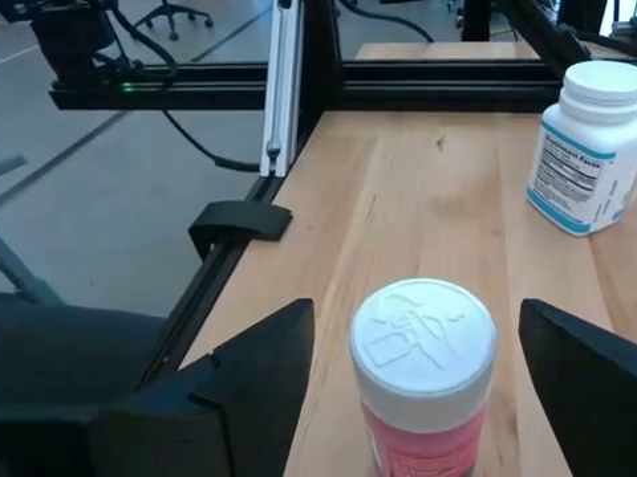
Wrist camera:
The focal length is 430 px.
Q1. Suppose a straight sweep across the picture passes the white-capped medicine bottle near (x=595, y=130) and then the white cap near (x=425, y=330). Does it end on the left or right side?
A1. left

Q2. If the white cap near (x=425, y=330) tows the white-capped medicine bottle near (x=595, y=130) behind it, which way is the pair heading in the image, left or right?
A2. left

